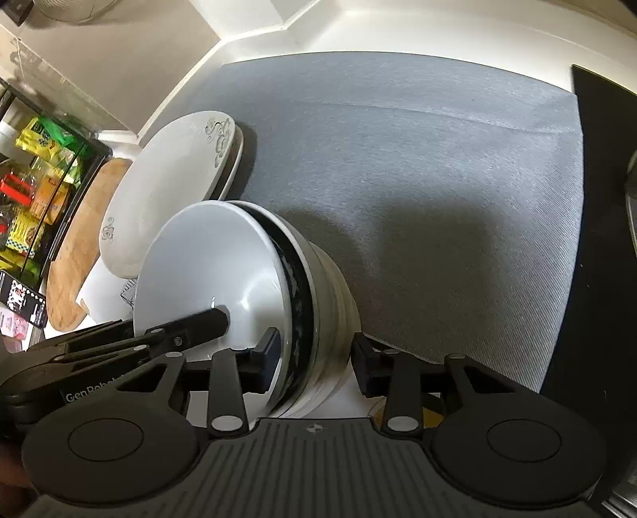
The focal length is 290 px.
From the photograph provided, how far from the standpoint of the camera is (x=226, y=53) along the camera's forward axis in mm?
399

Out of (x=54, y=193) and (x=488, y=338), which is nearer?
(x=488, y=338)

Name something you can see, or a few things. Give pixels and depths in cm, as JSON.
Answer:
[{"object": "flowered plates", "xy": [171, 187], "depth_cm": 32.2}, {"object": "grey mat", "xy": [418, 159], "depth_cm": 21.9}]

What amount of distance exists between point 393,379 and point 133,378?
0.07 m

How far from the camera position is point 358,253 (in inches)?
8.48

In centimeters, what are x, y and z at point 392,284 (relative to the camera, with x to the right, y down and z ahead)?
(5.6, 0.9, 19.8)

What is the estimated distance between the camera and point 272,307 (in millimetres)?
175

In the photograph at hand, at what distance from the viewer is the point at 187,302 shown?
0.17 metres

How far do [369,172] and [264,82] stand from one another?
0.753ft

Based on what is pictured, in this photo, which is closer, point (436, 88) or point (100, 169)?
point (436, 88)

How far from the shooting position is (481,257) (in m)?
0.18

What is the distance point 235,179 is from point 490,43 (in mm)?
352

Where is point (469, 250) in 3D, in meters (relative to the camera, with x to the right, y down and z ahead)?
(0.107, -0.014, 0.182)

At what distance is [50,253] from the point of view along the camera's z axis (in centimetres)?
53.3

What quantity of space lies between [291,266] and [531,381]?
159 mm

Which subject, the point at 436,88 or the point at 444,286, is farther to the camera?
the point at 436,88

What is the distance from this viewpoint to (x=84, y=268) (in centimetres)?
42.5

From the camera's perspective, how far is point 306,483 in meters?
0.04
